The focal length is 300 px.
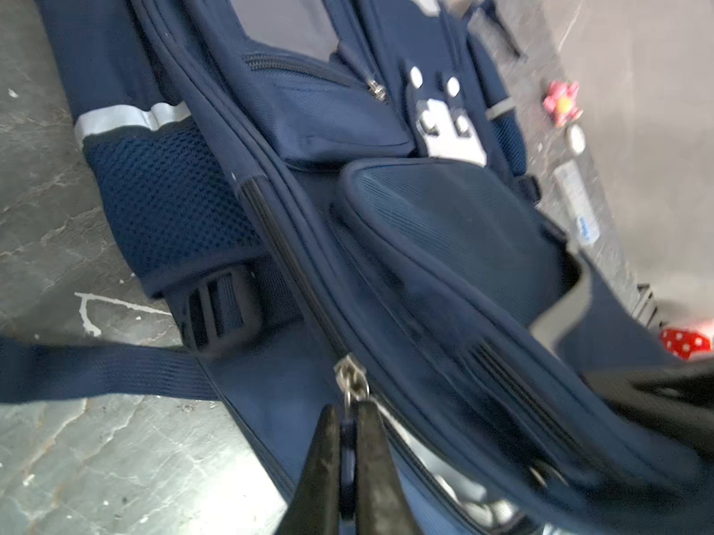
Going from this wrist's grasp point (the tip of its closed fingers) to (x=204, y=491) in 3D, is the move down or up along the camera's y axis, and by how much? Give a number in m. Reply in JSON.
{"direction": "down", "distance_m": 0.081}

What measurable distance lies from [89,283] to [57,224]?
3.5 centimetres

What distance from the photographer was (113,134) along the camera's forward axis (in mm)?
129

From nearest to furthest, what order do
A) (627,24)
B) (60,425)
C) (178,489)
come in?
(60,425) < (178,489) < (627,24)

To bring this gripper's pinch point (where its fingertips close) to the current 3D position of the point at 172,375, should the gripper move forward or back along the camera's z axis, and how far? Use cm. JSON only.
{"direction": "forward", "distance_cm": 8.2}

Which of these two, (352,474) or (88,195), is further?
(88,195)

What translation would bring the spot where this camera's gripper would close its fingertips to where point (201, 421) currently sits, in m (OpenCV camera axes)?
(-0.094, 0.042, 0.092)

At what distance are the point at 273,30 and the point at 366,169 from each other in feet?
0.338

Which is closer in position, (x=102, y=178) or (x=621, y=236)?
(x=102, y=178)

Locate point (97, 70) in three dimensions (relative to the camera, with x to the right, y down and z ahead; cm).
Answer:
(-12.2, -8.7, 13.3)

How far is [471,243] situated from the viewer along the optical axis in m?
0.145

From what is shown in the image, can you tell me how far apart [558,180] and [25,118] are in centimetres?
60.1

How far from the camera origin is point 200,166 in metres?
0.133

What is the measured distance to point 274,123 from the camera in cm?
12.5

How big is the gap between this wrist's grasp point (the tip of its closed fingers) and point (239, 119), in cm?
11.5

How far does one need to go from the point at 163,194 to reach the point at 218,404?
0.129m

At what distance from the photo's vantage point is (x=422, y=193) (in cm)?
14.4

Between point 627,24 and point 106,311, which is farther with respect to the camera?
point 627,24

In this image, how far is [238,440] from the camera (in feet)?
0.647

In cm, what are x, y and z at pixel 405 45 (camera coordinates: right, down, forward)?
(4.0, -17.0, 23.9)

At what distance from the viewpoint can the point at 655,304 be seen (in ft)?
2.048

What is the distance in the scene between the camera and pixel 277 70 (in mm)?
144

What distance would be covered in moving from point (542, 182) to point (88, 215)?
0.529 metres

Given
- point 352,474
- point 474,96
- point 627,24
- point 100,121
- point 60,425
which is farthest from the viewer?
point 627,24

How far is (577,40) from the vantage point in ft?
1.858

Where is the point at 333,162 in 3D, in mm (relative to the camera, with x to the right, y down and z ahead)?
(-12, -48, 143)

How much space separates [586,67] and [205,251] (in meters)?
0.759
